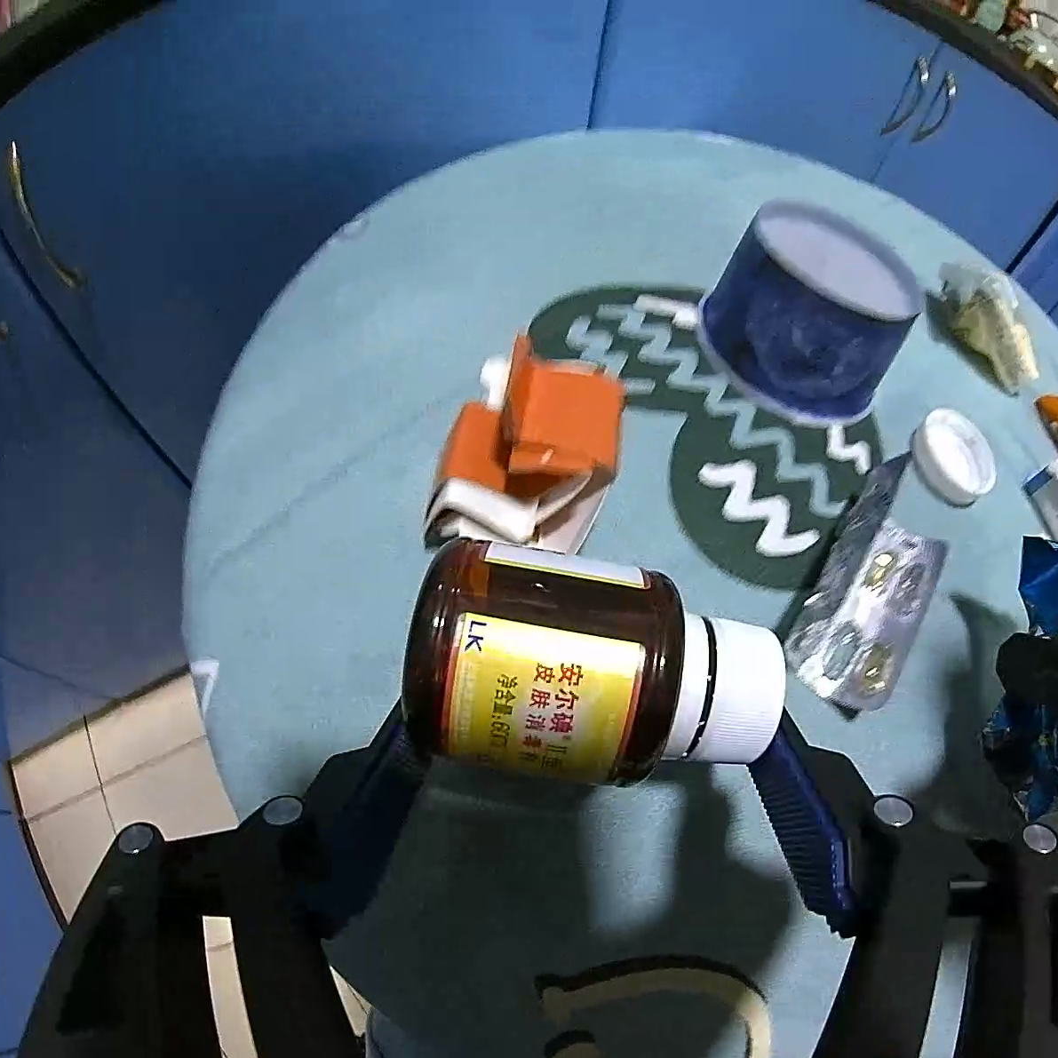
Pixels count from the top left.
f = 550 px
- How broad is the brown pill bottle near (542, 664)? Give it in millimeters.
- Around 40mm
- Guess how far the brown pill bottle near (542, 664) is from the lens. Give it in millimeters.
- Around 87mm
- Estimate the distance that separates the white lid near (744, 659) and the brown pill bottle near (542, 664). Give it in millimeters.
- Around 37mm
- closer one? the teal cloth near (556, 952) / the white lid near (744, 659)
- The white lid
